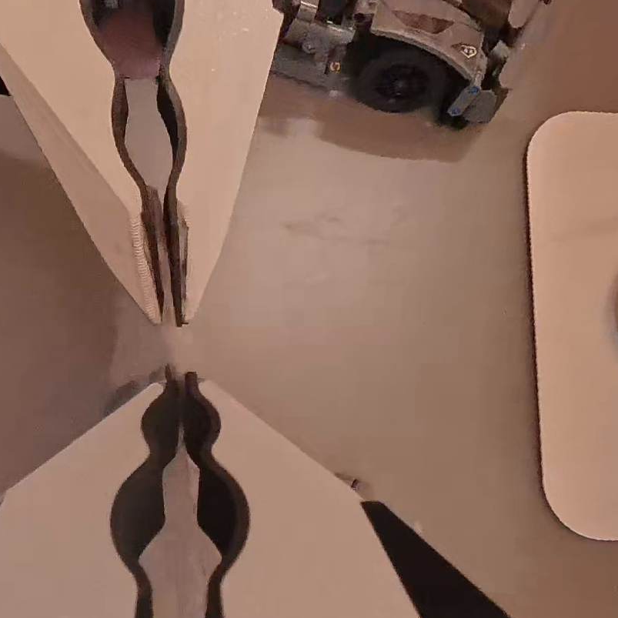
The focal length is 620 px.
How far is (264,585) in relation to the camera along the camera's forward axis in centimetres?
7.5

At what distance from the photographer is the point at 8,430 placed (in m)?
0.271

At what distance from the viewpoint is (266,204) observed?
1.122ft

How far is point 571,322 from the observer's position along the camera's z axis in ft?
1.183

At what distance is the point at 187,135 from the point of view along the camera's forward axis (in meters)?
0.135

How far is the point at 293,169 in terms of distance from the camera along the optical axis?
35.2 centimetres

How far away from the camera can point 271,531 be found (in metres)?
0.085

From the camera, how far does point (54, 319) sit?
294 millimetres
